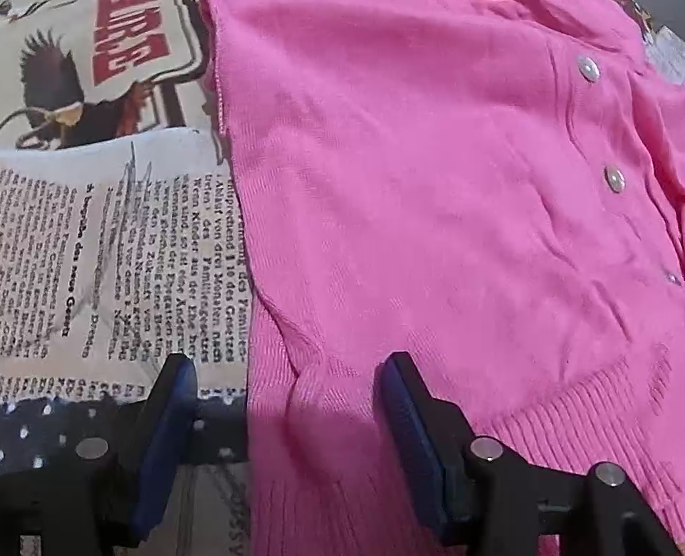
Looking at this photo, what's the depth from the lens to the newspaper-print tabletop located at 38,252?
13.5 centimetres
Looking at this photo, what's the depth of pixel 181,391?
9.7 centimetres
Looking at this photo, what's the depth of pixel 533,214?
16.0 centimetres
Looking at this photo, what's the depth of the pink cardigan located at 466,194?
15.6 centimetres
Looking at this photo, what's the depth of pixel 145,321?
12.6 centimetres
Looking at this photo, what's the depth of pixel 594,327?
14.5 centimetres
